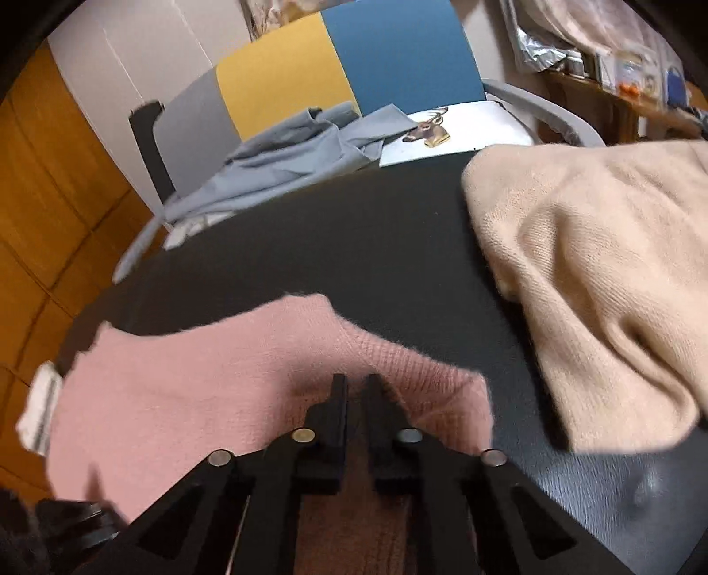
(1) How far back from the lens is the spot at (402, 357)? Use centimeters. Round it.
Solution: 15 cm
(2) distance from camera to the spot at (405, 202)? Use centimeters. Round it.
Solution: 25 cm
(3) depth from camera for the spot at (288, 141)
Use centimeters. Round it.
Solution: 60 cm
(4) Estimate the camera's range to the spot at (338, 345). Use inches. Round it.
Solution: 7 in
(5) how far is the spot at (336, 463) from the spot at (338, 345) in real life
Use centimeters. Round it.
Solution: 10 cm
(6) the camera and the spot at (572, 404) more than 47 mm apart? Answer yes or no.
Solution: yes
